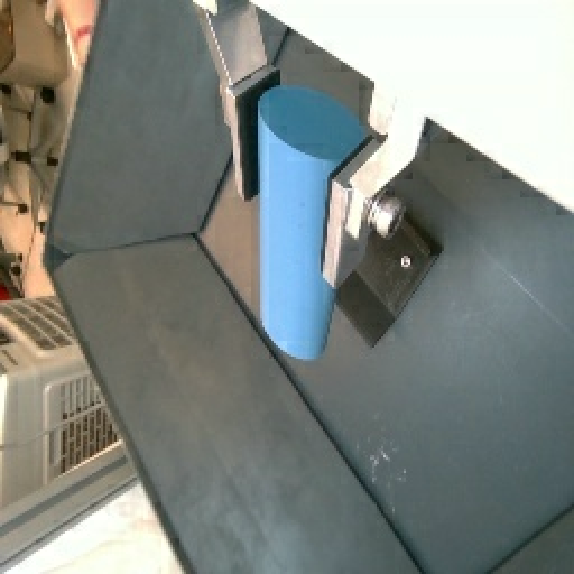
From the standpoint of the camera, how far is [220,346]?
1.643ft

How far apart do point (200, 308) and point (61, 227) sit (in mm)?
243

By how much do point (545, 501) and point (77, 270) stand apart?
0.64 m

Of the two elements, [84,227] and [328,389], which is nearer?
[328,389]

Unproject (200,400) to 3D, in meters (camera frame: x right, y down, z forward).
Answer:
(-0.108, 0.115, 0.474)

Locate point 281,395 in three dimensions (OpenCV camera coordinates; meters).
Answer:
(0.001, 0.111, 0.474)

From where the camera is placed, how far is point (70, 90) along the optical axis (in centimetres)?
212.6

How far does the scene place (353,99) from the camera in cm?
41.6

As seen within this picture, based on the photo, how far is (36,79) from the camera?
2115mm

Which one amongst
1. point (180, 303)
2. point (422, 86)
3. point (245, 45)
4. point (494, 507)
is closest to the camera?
point (422, 86)

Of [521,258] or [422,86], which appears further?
[521,258]

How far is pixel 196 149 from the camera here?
507 millimetres

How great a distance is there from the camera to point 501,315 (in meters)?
0.35

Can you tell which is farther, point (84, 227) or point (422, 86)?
point (84, 227)

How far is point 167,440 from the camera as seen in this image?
0.46 metres

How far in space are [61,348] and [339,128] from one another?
1026 millimetres

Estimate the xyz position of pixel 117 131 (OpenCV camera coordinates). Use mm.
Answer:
(-230, -165, 492)

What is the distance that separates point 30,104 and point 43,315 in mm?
1965

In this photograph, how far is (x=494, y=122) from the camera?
2.42 inches

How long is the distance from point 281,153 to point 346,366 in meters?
0.35

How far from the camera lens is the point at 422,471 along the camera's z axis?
0.40 metres

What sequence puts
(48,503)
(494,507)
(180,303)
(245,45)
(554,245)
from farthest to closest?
(180,303)
(48,503)
(494,507)
(554,245)
(245,45)

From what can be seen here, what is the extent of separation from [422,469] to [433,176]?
25.0 centimetres
